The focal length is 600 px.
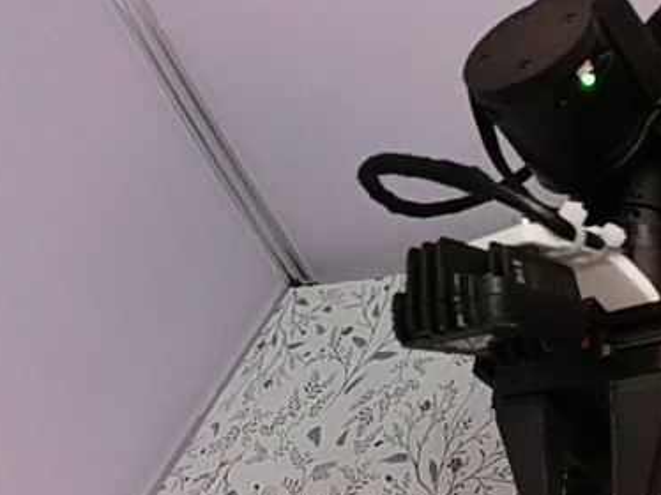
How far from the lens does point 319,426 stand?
26.24 inches

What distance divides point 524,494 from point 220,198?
0.784 m

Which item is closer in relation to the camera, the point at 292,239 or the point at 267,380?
the point at 267,380

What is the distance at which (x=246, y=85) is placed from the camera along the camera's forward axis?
823 millimetres

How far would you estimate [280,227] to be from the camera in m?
0.971

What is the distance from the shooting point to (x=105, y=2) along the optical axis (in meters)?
0.776

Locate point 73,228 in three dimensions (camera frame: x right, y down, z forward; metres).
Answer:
(-0.320, -0.025, 0.706)

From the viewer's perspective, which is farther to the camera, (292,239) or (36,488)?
(292,239)

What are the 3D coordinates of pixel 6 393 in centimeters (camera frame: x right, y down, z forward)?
(-36.8, 15.9, 60.1)

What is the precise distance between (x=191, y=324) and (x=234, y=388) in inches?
4.27

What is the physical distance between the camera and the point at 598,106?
198 millimetres

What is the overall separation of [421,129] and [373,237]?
8.21 inches

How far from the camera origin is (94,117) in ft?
2.460

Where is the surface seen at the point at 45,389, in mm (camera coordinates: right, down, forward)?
(-337, 162, 642)

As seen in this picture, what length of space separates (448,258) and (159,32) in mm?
796

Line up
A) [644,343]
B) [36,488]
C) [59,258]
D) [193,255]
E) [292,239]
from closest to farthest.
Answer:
[644,343], [36,488], [59,258], [193,255], [292,239]

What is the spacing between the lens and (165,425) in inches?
30.21

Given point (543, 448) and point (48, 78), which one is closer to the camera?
point (543, 448)

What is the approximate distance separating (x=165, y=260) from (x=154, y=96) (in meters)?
0.238

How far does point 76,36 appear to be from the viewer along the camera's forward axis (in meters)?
0.735

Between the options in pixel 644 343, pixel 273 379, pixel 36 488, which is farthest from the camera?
pixel 273 379

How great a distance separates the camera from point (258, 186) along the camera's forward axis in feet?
3.074

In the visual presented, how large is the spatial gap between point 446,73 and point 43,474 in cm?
66.6
